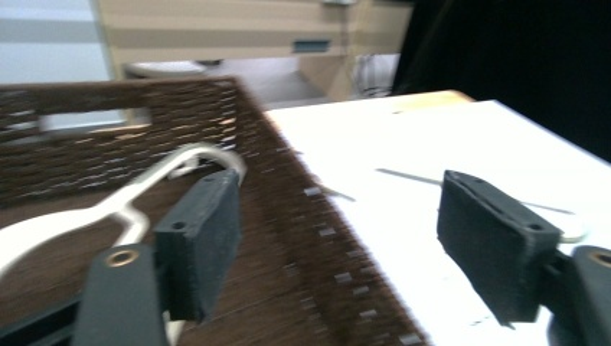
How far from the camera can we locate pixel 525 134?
594mm

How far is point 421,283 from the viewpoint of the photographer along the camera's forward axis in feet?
0.997

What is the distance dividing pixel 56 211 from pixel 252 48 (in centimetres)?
132.5

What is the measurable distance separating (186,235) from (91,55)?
55.21 inches

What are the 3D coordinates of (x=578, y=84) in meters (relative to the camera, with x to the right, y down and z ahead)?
(0.869, -0.283, 0.989)

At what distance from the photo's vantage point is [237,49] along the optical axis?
1.439 m

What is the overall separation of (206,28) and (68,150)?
1.208 metres

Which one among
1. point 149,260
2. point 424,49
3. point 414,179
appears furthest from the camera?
point 424,49

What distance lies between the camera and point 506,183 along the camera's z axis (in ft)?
1.504

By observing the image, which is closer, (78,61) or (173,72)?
(78,61)

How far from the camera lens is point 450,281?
1.016 feet

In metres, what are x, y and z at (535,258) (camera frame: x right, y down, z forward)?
(0.049, 0.018, 0.066)

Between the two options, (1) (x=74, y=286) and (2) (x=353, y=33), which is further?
(2) (x=353, y=33)

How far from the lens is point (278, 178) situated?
0.267 metres

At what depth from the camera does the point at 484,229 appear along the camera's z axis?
0.079 metres

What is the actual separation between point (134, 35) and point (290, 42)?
680 mm

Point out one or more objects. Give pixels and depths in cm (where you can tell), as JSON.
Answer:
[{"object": "basket", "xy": [87, 144], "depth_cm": 29.7}, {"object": "hanger", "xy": [108, 206]}]

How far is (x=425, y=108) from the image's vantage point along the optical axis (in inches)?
24.32
